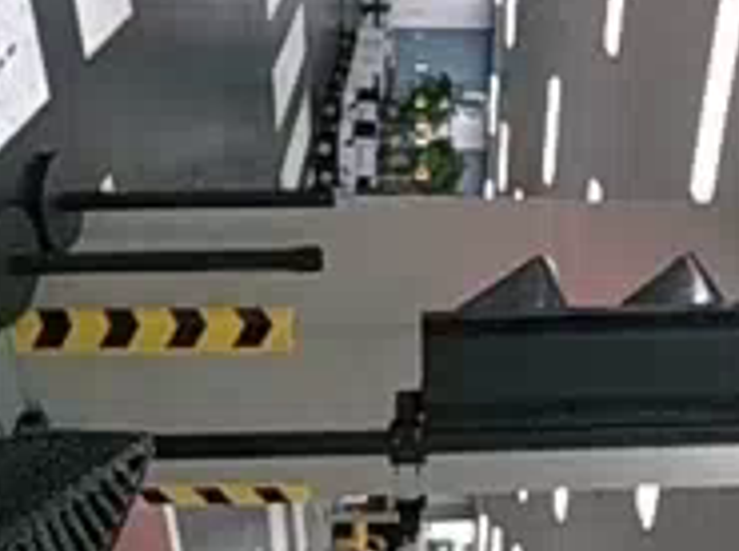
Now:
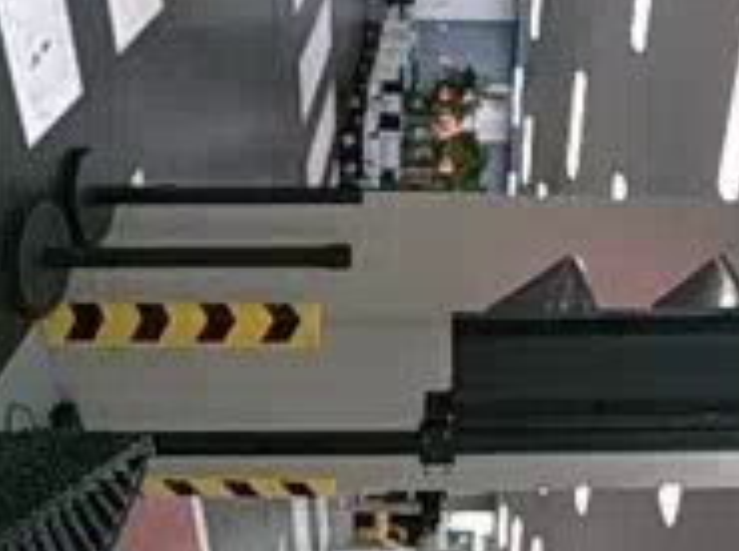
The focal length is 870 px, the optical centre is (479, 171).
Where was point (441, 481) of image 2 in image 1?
[412, 482]
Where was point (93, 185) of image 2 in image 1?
[62, 190]
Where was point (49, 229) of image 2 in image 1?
[16, 234]
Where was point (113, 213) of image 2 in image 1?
[82, 218]
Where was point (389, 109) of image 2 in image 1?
[364, 117]
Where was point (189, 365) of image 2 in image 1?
[159, 371]
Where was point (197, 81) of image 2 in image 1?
[168, 87]
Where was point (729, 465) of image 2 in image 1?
[698, 460]
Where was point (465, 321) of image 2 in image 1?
[434, 320]
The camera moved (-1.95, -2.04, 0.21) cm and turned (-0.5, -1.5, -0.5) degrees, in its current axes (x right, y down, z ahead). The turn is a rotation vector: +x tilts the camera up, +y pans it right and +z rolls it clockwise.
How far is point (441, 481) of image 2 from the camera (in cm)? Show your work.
In image 1: (412, 482)
Lens distortion: small
With the camera's turn undone = (412, 482) rotated by (0.5, 1.5, 0.5) degrees = (432, 472)
Parallax in x = 432 - 441 = -9 px, too small to triangulate
Depth by eye: about 278.3 cm
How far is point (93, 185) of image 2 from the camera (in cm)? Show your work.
In image 1: (62, 190)
Lens distortion: small
With the camera's turn undone = (62, 190) rotated by (0.5, 1.5, 0.5) degrees = (90, 179)
Parallax in y = 179 - 185 = -6 px, too small to triangulate
Depth by eye: about 276.3 cm
